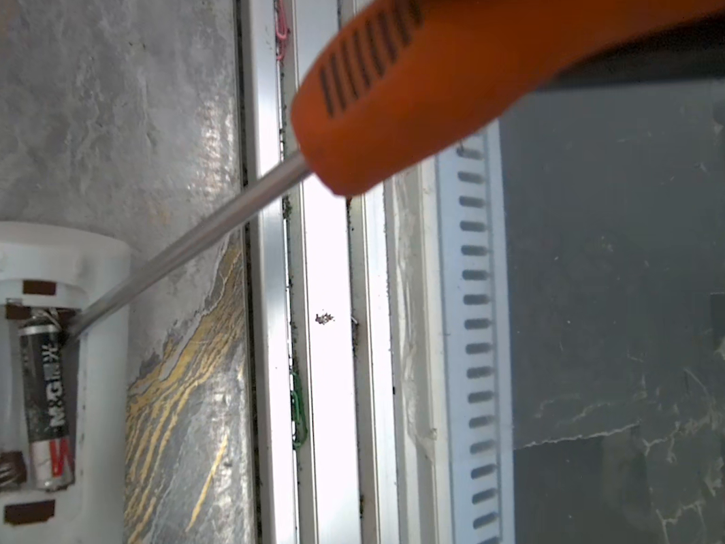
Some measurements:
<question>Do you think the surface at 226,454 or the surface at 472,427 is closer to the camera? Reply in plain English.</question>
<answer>Of the surface at 226,454 and the surface at 472,427, the camera is closer to the surface at 226,454.</answer>
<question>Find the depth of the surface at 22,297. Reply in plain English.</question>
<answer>The surface at 22,297 lies at roughly 112 millimeters from the camera.</answer>
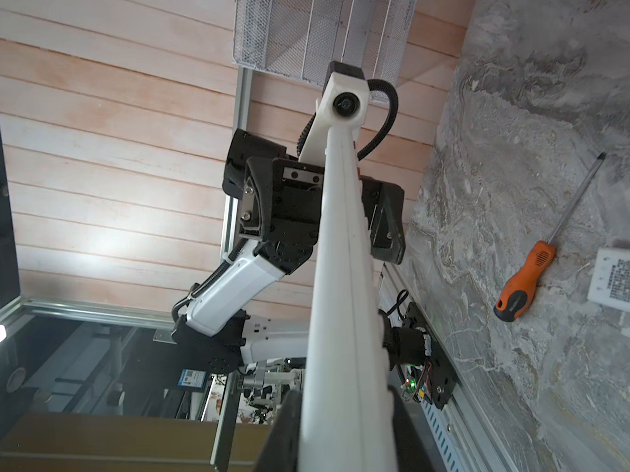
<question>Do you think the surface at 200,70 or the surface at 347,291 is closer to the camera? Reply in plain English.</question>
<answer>Of the surface at 200,70 and the surface at 347,291, the camera is closer to the surface at 347,291.</answer>
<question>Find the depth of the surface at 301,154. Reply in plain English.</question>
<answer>The surface at 301,154 lies at roughly 289 millimeters from the camera.</answer>
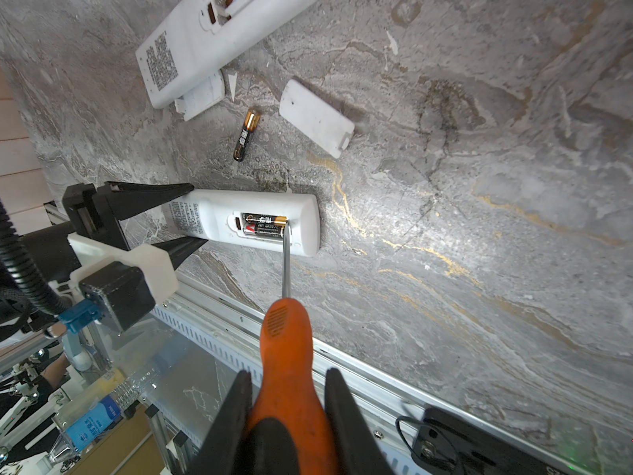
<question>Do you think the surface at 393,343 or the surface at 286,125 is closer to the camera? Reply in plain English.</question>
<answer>Of the surface at 393,343 and the surface at 286,125, the camera is closer to the surface at 286,125.</answer>
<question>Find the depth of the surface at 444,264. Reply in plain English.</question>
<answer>The surface at 444,264 lies at roughly 192 millimeters from the camera.</answer>
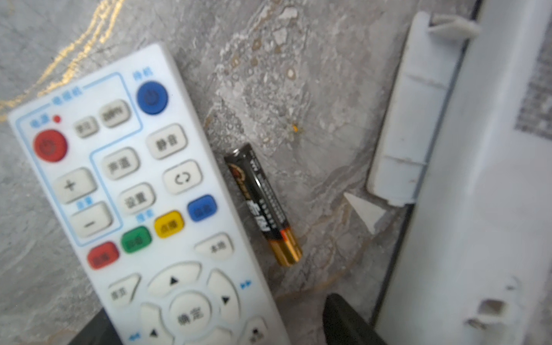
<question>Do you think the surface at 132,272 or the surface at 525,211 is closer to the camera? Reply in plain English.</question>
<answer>Of the surface at 132,272 and the surface at 525,211, the camera is closer to the surface at 132,272.</answer>
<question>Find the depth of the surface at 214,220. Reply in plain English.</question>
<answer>The surface at 214,220 lies at roughly 75 millimeters from the camera.</answer>
